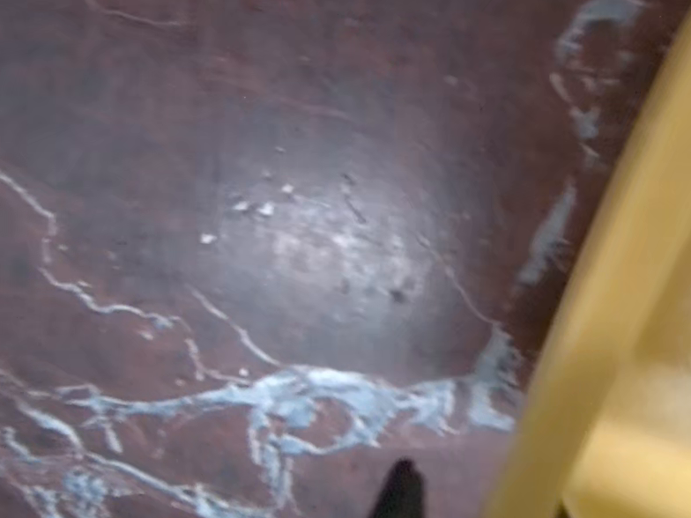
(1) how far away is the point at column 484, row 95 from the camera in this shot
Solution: About 106 mm
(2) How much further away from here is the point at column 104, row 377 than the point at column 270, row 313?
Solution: About 22 mm
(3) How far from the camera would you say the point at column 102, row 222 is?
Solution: About 145 mm
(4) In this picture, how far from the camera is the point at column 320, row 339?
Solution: About 137 mm
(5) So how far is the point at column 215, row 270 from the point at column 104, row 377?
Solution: About 42 mm
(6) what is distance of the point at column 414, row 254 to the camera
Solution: About 122 mm
